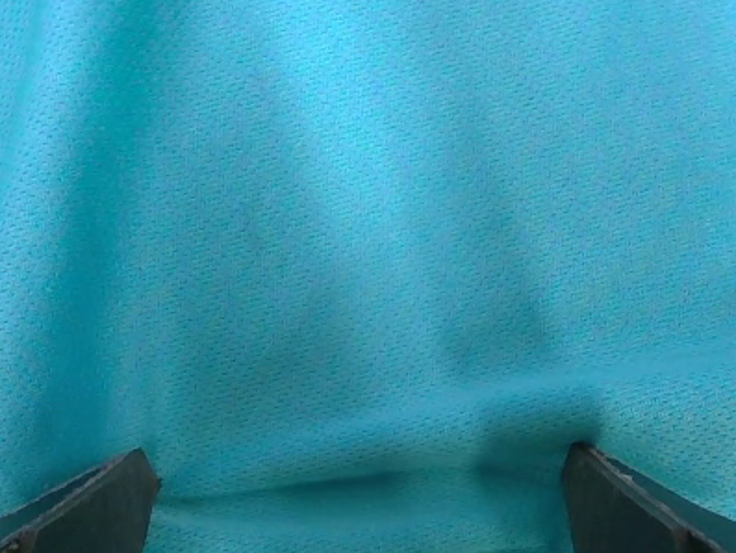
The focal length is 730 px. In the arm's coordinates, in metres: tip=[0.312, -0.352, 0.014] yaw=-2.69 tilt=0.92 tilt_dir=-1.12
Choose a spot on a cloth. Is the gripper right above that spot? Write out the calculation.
Cloth: at (351, 223)
Spot straight below the gripper: (356, 470)
Error right in the picture ≈ -0.001 m
Error up in the picture ≈ 0.051 m
Picture right, in the arm's axes = (cos(yaw), sin(yaw)) = (cos(-2.69), sin(-2.69)) = (-0.900, -0.436)
Picture up, in the arm's axes = (-sin(yaw), cos(yaw)) = (0.436, -0.900)
Move = error right × picture right + error up × picture up = -0.001 × (-0.900, -0.436) + 0.051 × (0.436, -0.900) = (0.023, -0.045) m
Target = tip + move = (0.312, -0.352) + (0.023, -0.045) = (0.335, -0.397) m
Length of the move = √(0.023² + (-0.045)²) = 0.051 m
Lined up (within 0.02 m)? 0.051 ≥ 0.02, so no
